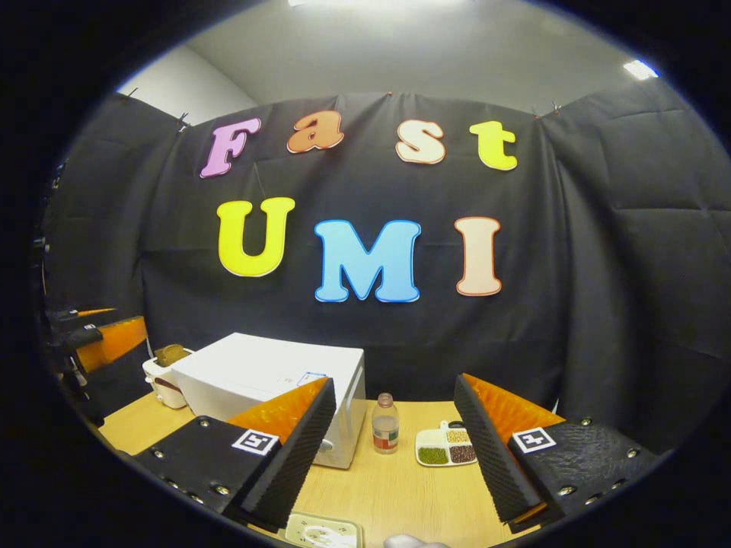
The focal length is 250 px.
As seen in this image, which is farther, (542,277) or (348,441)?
(542,277)

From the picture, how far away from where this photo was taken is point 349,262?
30.95 inches

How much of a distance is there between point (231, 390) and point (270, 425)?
0.361 m

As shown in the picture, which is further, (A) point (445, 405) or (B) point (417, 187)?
(B) point (417, 187)

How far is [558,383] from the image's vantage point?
25.66 inches

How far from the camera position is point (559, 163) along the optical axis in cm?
61.3

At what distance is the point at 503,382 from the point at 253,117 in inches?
65.27

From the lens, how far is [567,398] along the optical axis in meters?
0.501

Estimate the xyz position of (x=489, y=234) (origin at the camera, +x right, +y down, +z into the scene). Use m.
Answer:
(0.417, -0.157, 0.740)

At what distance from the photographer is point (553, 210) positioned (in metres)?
0.669

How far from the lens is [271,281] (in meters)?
0.809

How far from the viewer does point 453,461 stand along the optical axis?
0.358 meters

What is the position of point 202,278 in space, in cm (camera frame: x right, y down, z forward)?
(-66.2, 1.8, 82.6)

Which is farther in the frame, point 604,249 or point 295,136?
point 295,136

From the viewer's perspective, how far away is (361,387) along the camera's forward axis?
52.3 cm

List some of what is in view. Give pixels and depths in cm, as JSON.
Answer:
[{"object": "microwave", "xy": [263, 377], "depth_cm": 40.1}, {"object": "small bottle", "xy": [384, 425], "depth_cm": 39.7}]

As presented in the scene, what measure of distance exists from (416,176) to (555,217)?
537mm

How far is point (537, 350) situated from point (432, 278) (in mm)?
509
